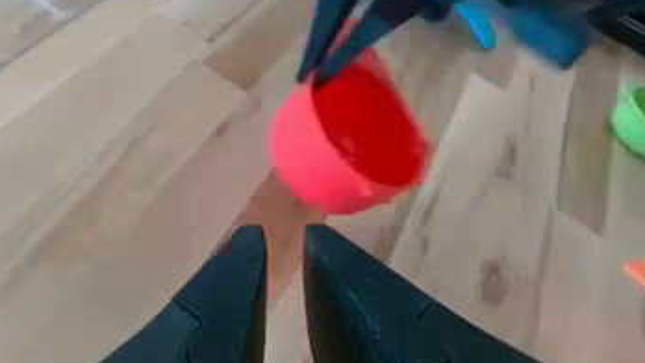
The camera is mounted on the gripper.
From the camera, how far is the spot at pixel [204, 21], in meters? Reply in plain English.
Relative to the camera, the spot at pixel [204, 21] sits at a depth of 0.435 meters.
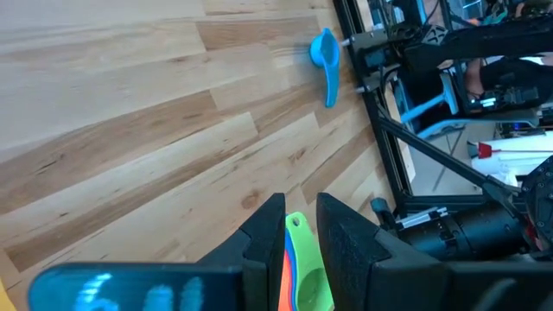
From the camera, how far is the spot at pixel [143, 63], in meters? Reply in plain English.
Relative to the camera, the spot at pixel [143, 63] sits at a depth of 0.293 meters.
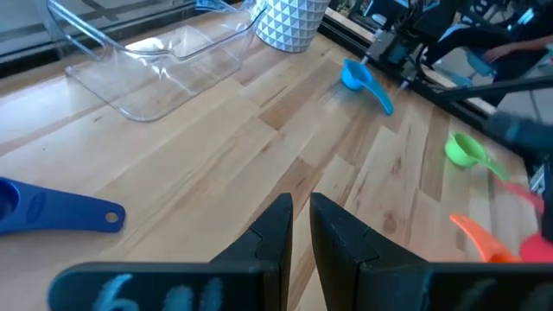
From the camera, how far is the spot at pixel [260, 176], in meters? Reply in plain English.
Relative to the camera, the spot at pixel [260, 176] sits at a depth of 0.352 meters.
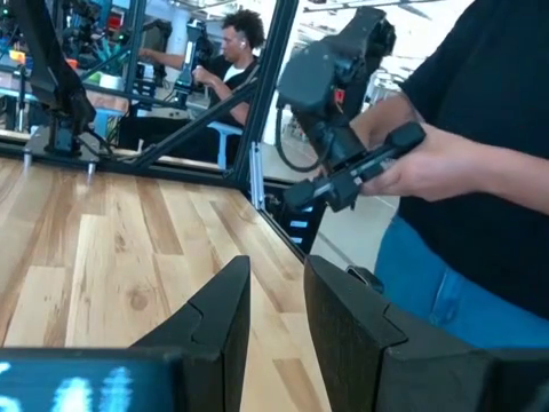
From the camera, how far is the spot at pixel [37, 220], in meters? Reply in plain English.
Relative to the camera, the spot at pixel [37, 220] sits at a depth of 0.464 meters.
